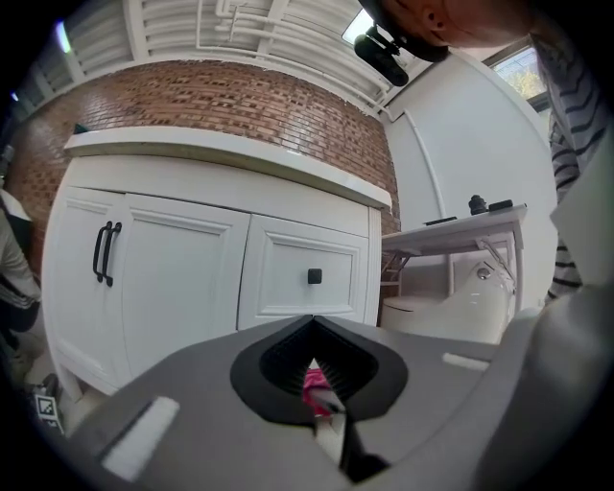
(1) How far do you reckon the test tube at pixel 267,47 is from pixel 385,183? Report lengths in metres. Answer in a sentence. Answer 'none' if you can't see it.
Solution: none
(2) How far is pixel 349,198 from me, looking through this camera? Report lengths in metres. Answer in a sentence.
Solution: The z-distance from the camera to pixel 349,198 is 0.355 meters.
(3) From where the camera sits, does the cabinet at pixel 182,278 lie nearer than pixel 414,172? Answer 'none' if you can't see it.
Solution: yep
